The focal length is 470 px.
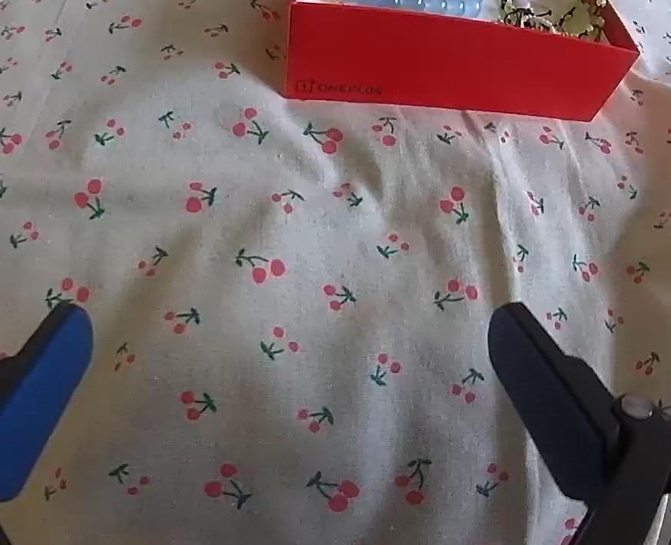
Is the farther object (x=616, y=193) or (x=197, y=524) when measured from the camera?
(x=616, y=193)

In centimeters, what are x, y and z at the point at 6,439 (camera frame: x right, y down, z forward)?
(-5.4, 3.2, 6.4)

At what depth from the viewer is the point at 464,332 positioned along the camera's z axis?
0.590ft

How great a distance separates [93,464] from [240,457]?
0.05m

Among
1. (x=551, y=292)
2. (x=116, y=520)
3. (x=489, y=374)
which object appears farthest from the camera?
(x=551, y=292)

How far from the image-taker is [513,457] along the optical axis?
0.16 m

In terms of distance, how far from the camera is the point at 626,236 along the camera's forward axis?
0.21m

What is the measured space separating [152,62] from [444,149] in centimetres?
14.7

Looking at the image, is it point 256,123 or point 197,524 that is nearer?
point 197,524

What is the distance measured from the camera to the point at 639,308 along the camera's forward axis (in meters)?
0.19

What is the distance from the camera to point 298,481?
15.3cm

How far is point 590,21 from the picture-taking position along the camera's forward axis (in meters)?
0.20

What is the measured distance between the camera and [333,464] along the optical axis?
0.511 feet

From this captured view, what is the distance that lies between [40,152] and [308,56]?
130 millimetres

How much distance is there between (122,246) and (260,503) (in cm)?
11.0

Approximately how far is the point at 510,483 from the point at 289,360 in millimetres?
97

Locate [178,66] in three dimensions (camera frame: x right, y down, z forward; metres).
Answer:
(-0.074, -0.096, 0.199)

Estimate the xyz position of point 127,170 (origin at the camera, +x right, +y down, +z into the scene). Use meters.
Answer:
(-0.087, -0.041, 0.180)

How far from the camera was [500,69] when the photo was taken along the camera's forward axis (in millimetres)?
197

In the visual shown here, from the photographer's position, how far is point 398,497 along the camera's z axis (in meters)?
0.15

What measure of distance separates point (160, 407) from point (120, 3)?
0.703 ft

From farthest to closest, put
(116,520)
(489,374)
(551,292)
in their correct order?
(551,292) > (489,374) > (116,520)

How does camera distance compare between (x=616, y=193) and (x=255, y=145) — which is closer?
(x=255, y=145)
